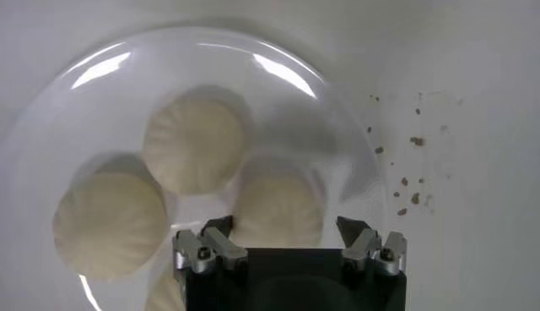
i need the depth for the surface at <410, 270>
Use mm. 266 millimeters or so.
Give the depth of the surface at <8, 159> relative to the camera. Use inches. 8.3 inches from the camera.
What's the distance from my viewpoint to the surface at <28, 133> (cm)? Roughly 21.2 centimeters from the viewpoint.
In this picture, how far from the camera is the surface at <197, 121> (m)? That's 0.229 meters.
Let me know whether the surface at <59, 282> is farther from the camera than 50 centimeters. No.
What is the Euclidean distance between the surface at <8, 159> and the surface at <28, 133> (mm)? About 24 millimeters, straight-line.
